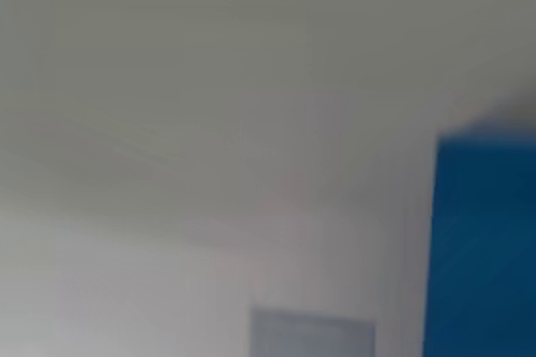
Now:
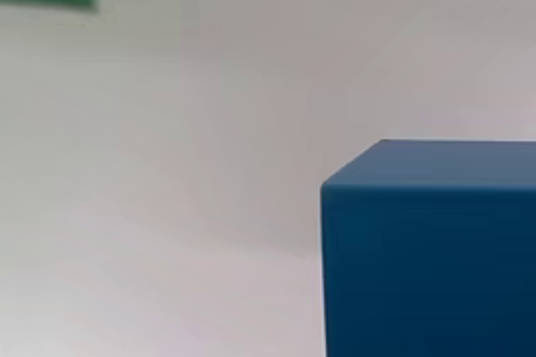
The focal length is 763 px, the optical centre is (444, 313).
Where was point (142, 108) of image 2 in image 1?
out of view
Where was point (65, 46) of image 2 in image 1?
out of view
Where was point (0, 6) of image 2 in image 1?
out of view
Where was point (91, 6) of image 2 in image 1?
out of view
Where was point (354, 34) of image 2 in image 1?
out of view
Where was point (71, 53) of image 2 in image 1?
out of view
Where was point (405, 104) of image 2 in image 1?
out of view
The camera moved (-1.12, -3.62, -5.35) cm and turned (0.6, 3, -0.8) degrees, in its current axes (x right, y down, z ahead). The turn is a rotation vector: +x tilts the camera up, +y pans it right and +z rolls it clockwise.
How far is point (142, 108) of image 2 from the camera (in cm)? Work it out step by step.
Same point in image 1: out of view, so can't triangulate
Depth ≈ 17.9 cm
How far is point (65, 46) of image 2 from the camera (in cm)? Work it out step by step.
Same point in image 1: out of view, so can't triangulate
Depth ≈ 17.6 cm
